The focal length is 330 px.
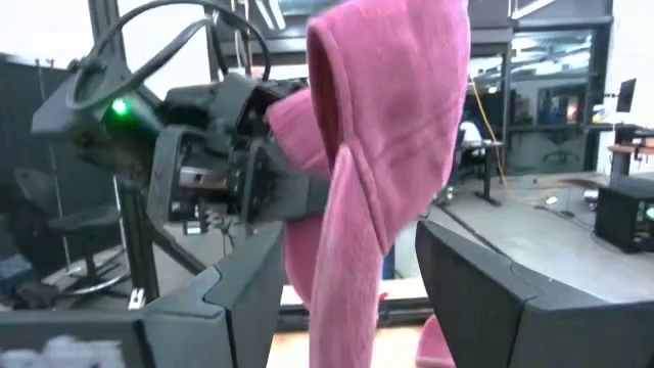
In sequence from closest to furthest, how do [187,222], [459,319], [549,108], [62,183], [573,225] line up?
[459,319], [187,222], [62,183], [573,225], [549,108]

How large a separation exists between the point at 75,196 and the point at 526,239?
402.0 cm

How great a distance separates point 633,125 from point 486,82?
1822 millimetres

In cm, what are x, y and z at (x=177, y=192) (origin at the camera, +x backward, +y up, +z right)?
(-18.5, -0.6, -8.3)

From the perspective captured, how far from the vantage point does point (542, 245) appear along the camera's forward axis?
3.061m

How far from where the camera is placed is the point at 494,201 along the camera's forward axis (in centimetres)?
452.5

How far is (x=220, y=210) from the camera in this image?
223mm

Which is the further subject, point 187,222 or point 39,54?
point 39,54

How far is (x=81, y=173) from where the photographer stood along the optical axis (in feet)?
8.862

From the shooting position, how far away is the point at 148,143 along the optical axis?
254mm

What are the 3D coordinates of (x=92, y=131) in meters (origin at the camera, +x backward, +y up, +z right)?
(-0.223, 0.034, -0.159)

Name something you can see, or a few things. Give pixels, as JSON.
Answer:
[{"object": "hanging hat", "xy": [383, 153]}]

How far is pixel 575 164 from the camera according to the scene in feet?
15.750

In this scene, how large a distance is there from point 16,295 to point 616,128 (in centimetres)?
480.2

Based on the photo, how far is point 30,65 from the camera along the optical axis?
257.9 cm

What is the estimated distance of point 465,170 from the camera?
496.9 cm

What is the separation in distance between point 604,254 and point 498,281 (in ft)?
12.093
